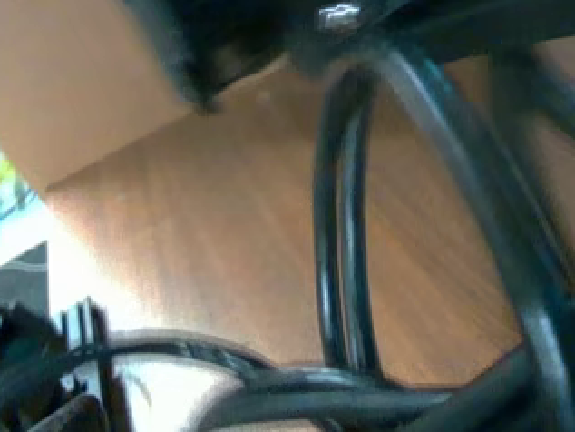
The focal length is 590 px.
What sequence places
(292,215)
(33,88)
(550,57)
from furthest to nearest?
(33,88)
(550,57)
(292,215)

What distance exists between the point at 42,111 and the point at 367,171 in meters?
0.53

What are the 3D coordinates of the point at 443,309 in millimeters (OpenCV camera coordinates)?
(136, 82, 512)

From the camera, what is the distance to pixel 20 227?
2590 mm

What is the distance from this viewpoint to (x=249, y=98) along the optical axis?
0.95 meters

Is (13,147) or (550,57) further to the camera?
(13,147)

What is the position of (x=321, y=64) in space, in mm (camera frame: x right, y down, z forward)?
(8, -34, 133)

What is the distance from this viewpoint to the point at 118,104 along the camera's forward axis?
945 millimetres

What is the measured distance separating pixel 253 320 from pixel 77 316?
21.6cm

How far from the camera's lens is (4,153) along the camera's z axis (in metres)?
0.92

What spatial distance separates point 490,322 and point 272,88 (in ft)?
1.91

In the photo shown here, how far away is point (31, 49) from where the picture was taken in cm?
86.5

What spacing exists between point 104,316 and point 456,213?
401 mm

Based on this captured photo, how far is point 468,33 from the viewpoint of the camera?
4.27 inches

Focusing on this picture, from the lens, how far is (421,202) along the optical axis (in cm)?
62.6

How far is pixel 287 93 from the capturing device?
0.92 metres

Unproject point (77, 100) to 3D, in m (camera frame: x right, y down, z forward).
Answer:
(-0.327, -0.179, 0.921)

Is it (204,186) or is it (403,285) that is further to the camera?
(204,186)

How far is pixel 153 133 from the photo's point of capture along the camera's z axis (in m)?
0.98

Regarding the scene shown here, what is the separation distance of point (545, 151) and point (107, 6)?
2.089 feet

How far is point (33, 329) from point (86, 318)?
0.21 metres

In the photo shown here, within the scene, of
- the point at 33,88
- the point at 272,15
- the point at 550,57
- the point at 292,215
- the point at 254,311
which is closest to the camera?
the point at 272,15

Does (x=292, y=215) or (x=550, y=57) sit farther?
(x=550, y=57)
